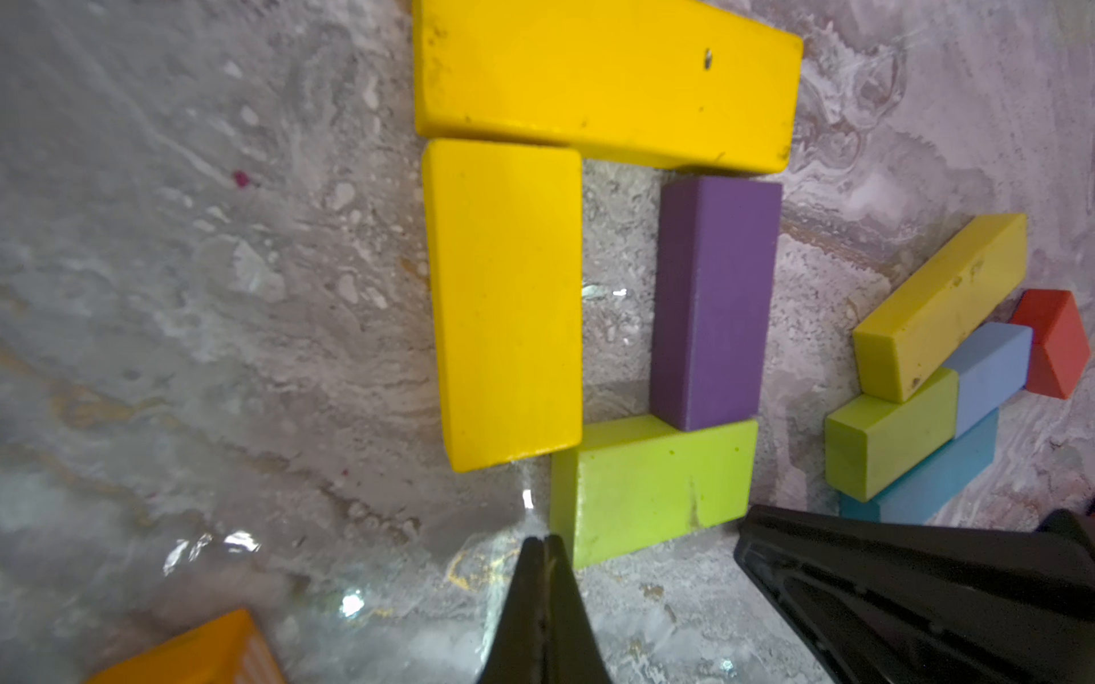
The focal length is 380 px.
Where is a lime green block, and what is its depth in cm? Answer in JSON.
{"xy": [648, 483], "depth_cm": 10.0}
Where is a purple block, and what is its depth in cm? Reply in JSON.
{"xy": [720, 215], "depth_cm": 9.3}
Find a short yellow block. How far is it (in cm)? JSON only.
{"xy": [503, 193], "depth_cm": 7.3}
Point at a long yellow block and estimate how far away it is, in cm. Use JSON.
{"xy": [663, 84], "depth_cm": 8.1}
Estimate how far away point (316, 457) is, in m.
0.082
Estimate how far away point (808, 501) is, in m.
0.156
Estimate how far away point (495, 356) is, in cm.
7.8
